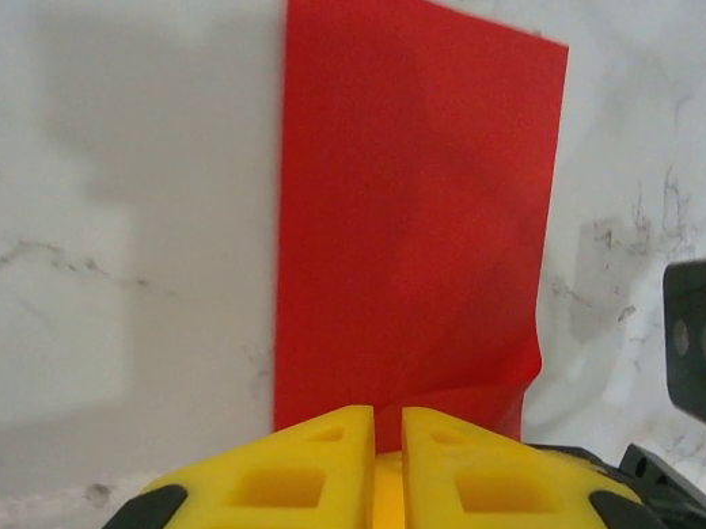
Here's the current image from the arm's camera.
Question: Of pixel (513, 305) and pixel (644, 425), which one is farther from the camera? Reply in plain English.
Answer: Pixel (644, 425) is further.

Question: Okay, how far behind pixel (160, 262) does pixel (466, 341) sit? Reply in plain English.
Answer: 57 mm more distance.

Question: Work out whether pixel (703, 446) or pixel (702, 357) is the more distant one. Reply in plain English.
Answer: Probably pixel (703, 446).

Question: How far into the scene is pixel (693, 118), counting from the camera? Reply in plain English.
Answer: Looks like 218 mm.

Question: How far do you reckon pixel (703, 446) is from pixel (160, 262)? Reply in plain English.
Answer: It comes to 365 mm.

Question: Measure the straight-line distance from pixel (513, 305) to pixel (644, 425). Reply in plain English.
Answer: I get 146 mm.

